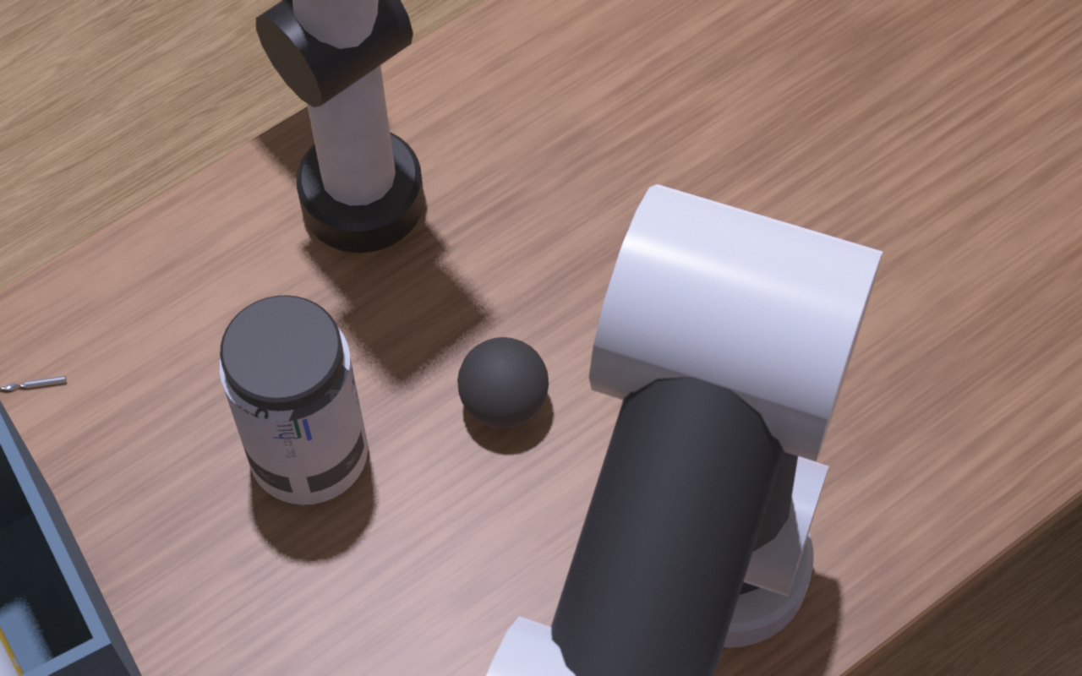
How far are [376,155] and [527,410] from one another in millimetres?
188

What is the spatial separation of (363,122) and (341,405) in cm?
18.4

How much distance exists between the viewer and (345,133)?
1.189 m

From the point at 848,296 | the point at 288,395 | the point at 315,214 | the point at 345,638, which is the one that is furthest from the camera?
the point at 315,214

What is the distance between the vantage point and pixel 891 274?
1273 millimetres

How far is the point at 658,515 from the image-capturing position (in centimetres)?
64.4

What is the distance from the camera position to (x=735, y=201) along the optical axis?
130.1cm

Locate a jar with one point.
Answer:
(294, 399)

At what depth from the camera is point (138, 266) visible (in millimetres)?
1281

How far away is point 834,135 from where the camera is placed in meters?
1.325

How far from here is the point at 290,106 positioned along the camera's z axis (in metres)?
2.211

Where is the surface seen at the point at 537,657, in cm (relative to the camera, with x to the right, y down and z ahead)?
(-0.1, 10.7, 64.9)

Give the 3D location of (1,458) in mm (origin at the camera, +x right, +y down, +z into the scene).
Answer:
(-312, 70, 1125)

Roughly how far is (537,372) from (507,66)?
269 millimetres

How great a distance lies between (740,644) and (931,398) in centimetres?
21.1

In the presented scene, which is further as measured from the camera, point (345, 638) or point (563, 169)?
point (563, 169)

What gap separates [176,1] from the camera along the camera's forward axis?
228.4 cm

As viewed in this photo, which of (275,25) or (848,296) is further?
(275,25)
